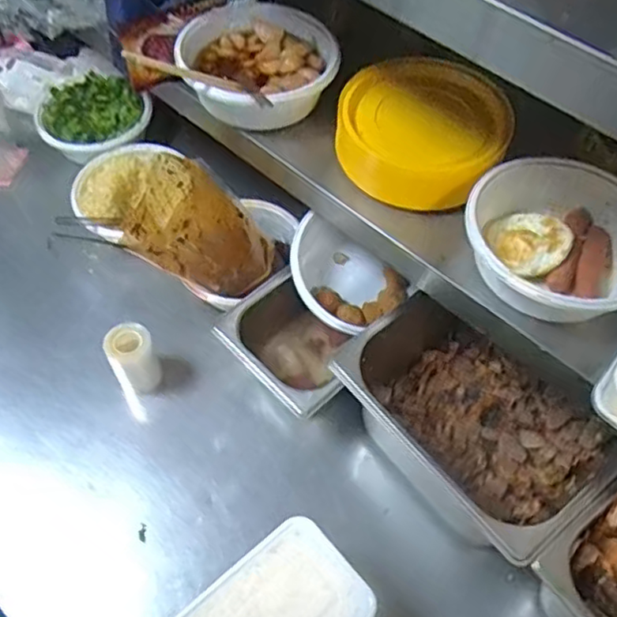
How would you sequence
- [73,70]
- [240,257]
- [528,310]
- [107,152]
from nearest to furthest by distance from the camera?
[528,310] < [240,257] < [107,152] < [73,70]

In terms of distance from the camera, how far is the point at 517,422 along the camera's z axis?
753mm

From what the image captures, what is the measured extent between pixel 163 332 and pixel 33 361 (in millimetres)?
169

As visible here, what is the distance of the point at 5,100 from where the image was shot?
3.235 feet

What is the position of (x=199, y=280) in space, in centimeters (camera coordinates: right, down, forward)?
(-13.5, -3.4, 78.5)

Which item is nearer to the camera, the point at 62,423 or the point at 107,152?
the point at 62,423

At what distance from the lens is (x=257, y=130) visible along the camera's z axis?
0.700 m

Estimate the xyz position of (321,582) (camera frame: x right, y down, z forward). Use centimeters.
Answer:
(1.1, 24.7, 56.2)

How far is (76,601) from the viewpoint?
642mm

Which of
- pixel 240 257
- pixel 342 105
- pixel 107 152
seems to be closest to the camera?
pixel 342 105

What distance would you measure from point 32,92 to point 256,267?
530 millimetres

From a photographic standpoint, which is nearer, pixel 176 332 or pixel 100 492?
pixel 100 492

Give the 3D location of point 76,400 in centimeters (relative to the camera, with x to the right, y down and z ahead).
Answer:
(-28.6, 11.3, 77.8)

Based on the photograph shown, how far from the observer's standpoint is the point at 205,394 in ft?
2.585

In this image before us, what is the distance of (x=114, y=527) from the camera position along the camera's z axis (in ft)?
2.253

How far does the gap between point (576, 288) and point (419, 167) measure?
0.631 feet

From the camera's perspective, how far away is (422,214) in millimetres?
639

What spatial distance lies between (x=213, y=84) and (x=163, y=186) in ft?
0.539

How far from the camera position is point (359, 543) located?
0.681 meters

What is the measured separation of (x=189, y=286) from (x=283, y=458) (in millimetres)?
238

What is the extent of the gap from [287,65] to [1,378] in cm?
52.0

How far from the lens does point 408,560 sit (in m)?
0.673

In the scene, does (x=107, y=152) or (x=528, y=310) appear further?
(x=107, y=152)
